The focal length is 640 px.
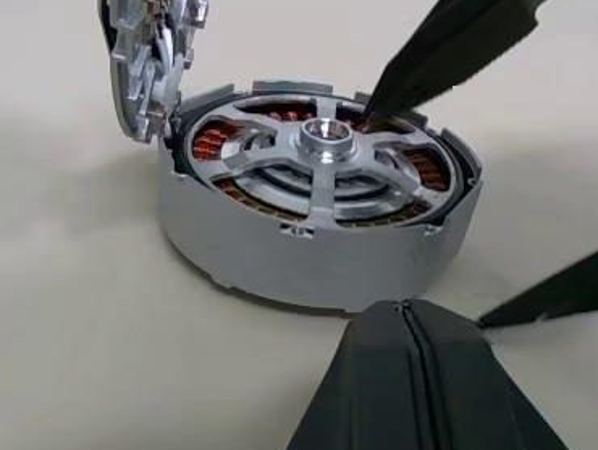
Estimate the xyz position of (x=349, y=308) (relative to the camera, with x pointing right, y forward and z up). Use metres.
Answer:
(0.013, 0.163, -0.022)

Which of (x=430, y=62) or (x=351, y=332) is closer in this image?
(x=351, y=332)

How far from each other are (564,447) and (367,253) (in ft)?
0.305

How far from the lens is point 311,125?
18.5 cm

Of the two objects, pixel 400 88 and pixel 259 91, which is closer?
pixel 400 88

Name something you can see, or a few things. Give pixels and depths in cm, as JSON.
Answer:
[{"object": "spoked rotor", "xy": [315, 152], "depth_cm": 17.9}, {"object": "motor housing", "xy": [303, 259], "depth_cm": 15.4}, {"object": "lid", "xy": [164, 0], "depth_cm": 16.7}]

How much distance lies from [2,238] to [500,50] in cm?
14.3

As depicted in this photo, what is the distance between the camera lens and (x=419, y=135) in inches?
7.92

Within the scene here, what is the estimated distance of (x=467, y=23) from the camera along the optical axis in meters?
0.153

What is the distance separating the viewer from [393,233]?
6.04 inches

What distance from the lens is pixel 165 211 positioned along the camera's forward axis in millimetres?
176

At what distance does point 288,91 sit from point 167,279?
0.081m

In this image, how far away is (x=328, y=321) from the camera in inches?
6.57

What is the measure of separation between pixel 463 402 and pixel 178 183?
0.116 metres

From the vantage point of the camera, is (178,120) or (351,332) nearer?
(351,332)

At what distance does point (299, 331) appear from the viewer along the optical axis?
6.41 inches

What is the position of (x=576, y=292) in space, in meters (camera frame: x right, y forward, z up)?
(0.065, 0.142, -0.016)

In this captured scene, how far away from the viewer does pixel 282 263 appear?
0.511 feet
